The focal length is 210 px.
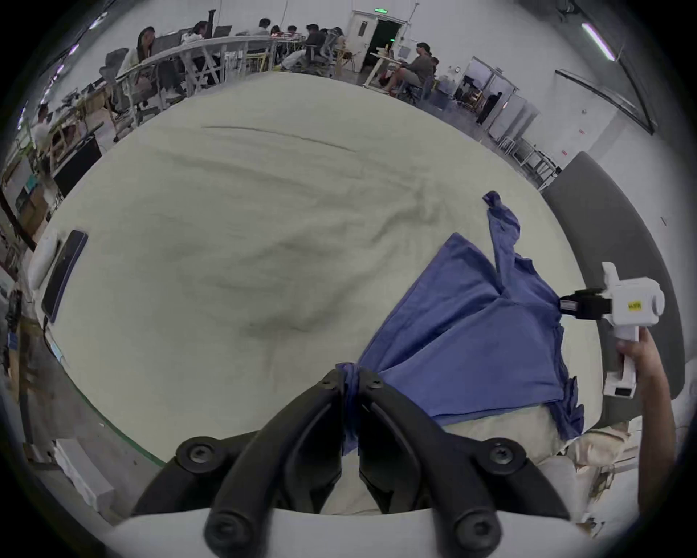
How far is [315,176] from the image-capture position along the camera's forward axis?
318 millimetres

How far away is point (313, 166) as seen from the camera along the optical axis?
1.079 feet

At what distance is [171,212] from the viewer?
0.710 feet

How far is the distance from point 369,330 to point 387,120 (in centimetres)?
70.5

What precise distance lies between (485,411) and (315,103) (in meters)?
0.864

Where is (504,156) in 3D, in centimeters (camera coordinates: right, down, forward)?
(392.7, -312.9, 361.2)

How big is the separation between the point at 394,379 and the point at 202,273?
23.5 cm

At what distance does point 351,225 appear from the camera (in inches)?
11.24

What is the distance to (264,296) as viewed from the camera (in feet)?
0.684

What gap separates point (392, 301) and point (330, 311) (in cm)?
7.7

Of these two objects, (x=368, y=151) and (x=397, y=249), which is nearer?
(x=397, y=249)

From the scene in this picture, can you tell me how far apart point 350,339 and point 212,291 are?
0.159m

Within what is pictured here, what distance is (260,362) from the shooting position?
178 millimetres

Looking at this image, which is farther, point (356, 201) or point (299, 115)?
point (299, 115)

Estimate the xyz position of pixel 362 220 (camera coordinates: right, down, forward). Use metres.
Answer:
(0.021, -0.088, 0.296)

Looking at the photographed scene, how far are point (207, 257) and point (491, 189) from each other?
0.785 metres

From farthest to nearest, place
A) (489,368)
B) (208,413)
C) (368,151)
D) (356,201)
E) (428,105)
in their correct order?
(428,105) → (368,151) → (356,201) → (489,368) → (208,413)

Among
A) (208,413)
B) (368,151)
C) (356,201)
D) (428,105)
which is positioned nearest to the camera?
(208,413)

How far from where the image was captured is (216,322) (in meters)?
0.181

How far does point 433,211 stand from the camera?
1.185ft

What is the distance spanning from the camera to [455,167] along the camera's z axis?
521 millimetres

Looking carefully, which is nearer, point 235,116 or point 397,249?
point 397,249

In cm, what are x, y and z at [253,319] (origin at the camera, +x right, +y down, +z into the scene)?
(-9.8, 4.0, 19.5)
